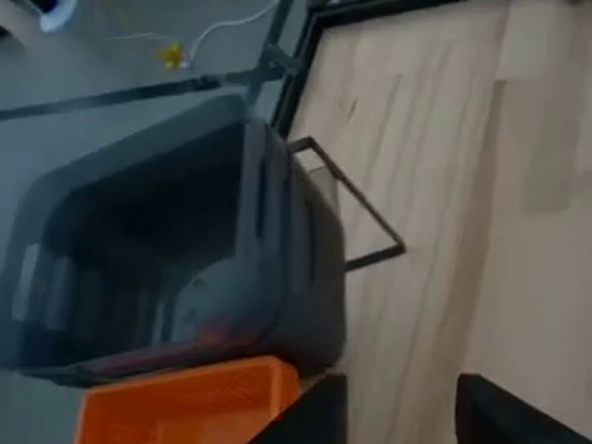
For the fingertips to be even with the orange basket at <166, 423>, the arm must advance 0.24m.
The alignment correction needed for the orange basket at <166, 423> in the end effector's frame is 0.14m to the left and 0.15m down.
